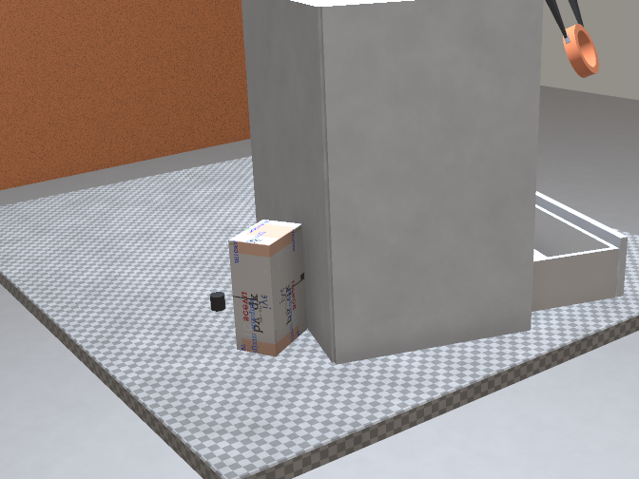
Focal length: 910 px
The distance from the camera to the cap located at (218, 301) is 1.42 meters.
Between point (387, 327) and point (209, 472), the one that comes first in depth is point (209, 472).
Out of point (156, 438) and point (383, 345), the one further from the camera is point (156, 438).
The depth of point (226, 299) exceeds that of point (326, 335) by 0.22 meters.
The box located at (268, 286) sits 1.24 meters from the camera.
